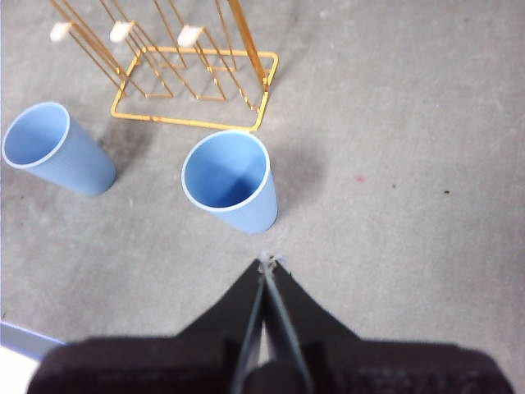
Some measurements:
1. To remove the blue cup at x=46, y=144 from the shot by discarding one half, right or left, which half goes?
left
2. Say someone nudges the blue edge strip straight away from the middle of the picture. Would it slide right or left?
left
3. Suppose the right side of the image were blacked out. Would the blue edge strip be hidden?
no
4. With scissors working up from the picture's bottom, which of the blue cup or the blue edge strip do they reach first?
the blue edge strip
